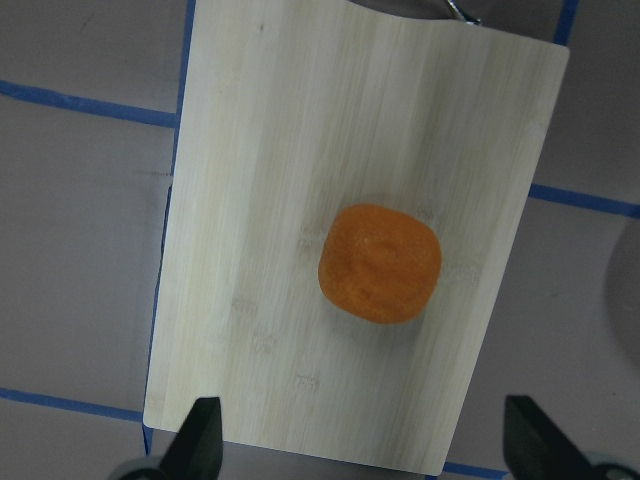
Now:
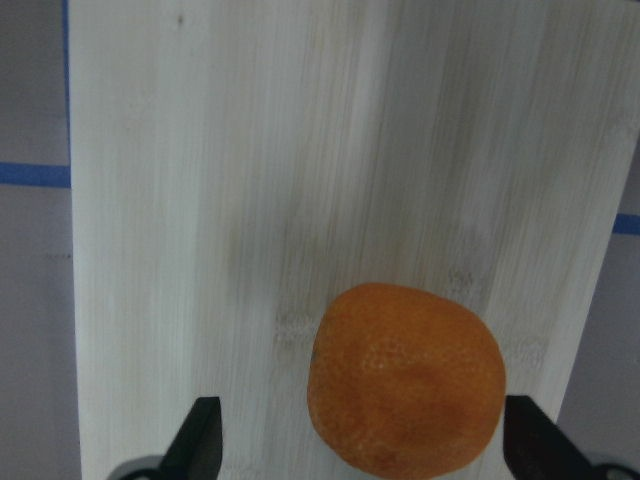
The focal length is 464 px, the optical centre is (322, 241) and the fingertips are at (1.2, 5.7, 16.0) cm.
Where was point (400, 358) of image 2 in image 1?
[377, 236]
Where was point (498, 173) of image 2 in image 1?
[454, 144]
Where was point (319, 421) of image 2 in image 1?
[326, 276]
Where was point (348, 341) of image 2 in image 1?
[347, 226]
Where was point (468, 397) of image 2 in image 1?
[415, 262]
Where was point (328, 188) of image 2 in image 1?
[343, 143]
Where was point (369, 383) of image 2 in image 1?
[358, 248]
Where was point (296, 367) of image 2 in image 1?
[310, 265]
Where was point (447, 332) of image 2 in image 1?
[408, 226]
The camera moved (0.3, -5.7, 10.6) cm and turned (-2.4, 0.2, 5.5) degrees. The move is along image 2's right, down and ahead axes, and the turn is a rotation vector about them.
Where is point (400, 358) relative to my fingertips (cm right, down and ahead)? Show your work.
Same point in image 1: (377, 236)
Lens distortion: small
Corrected for the turn = (377, 236) rotated by (2.4, -0.2, -5.5) degrees = (374, 211)
Shift in y = 211 - 358 = -147 px
Pixels from centre = 211 - 241 = -30 px
Depth = (focal length × move down - pixels from centre × move ahead) / shift = (464 × (-5.7) - (-30) × 10.6) / (-147) = (-2644.8 - (-318)) / (-147) = -2326.8 / (-147) = 15.8 cm
Right of the camera = (x - centre x) × depth / focal length = (400 - 322) × 15.8 / 464 = 2.7 cm
Down from the camera = (y - centre y) × depth / focal length = (358 - 241) × 15.8 / 464 = 4.0 cm
From the fingertips = (right, down, depth) - fingertips = (2.7, 4.0, 15.8) - (1.2, 5.7, 16.0) = (1.5, -1.7, -0.2) cm
Between the fingers? maybe
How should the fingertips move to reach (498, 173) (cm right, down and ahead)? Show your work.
Same point in image 1: (454, 144)
Lens distortion: small
Corrected for the turn = (454, 144) rotated by (2.4, -0.2, -5.5) degrees = (443, 111)
Shift in y = 111 - 173 = -62 px
Pixels from centre = 111 - 241 = -130 px
Depth = (focal length × move down - pixels from centre × move ahead) / shift = (464 × (-5.7) - (-130) × 10.6) / (-62) = (-2644.8 - (-1378)) / (-62) = -1266.8 / (-62) = 20.4 cm
Right of the camera = (x - centre x) × depth / focal length = (498 - 322) × 20.4 / 464 = 7.7 cm
Down from the camera = (y - centre y) × depth / focal length = (173 - 241) × 20.4 / 464 = -3.0 cm
From the fingertips = (right, down, depth) - fingertips = (7.7, -3.0, 20.4) - (1.2, 5.7, 16.0) = (6.5, -8.7, 4.4) cm
Between the fingers? no
